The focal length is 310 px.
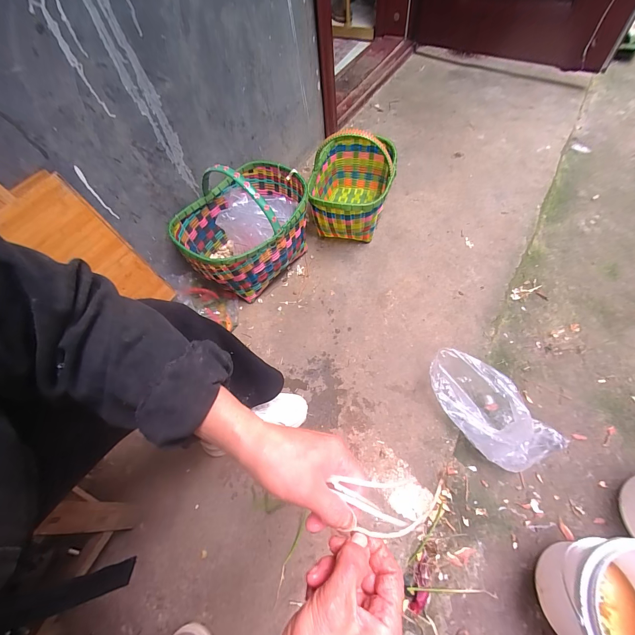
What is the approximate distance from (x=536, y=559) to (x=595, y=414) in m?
0.362

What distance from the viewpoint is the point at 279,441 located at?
260mm

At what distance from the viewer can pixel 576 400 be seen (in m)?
0.767

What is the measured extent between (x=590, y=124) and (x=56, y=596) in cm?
198.5

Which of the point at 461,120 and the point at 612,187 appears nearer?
the point at 612,187

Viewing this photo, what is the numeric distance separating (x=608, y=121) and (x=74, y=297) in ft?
6.097

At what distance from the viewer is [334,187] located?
112.2 cm

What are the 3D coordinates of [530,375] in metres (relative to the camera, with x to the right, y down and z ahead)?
(0.559, 0.153, 0.811)

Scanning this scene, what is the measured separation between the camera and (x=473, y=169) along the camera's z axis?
3.779 feet

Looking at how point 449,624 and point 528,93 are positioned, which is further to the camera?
point 528,93

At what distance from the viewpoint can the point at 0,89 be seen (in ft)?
1.660

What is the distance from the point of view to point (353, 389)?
0.787 meters

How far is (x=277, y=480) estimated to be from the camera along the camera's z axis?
0.247 meters

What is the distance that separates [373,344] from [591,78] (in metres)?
1.454

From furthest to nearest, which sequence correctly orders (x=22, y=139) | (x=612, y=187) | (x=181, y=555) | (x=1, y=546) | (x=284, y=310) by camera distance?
(x=612, y=187)
(x=284, y=310)
(x=181, y=555)
(x=22, y=139)
(x=1, y=546)

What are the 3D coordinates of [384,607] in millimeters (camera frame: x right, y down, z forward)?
(49, 214, 228)

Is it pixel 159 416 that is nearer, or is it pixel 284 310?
pixel 159 416

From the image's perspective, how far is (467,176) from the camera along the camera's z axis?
1135mm

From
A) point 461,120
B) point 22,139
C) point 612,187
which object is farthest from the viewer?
point 461,120

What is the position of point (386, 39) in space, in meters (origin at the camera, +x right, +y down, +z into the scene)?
(0.355, -1.428, 1.587)

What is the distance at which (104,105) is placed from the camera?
623 mm

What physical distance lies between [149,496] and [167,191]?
74.0 centimetres

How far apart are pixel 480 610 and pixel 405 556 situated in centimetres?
16.3
